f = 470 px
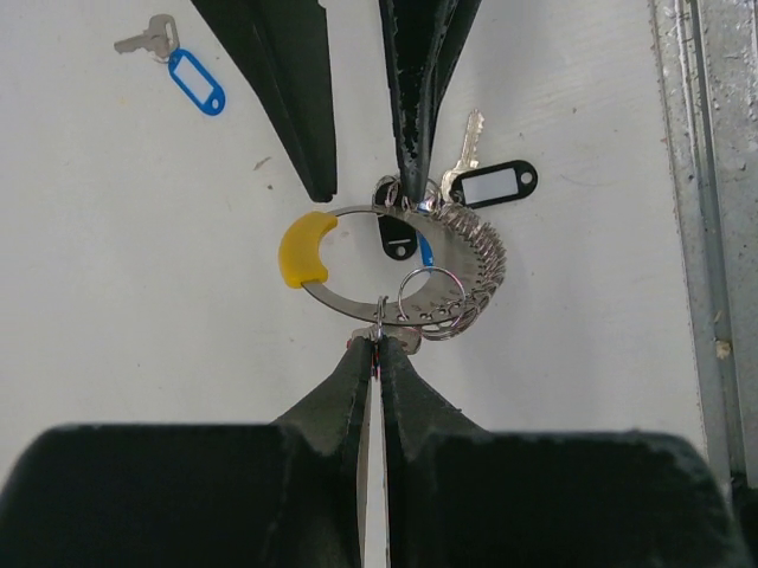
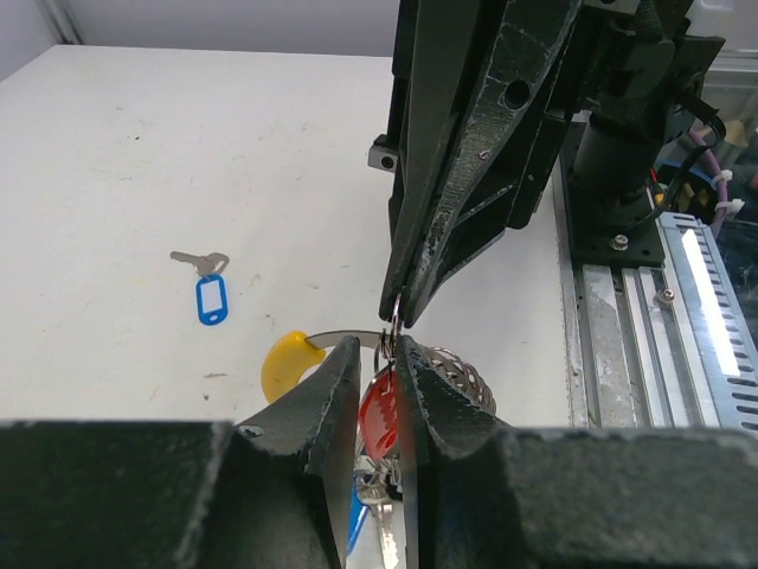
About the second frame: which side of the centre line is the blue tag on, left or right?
left

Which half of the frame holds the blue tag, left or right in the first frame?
left

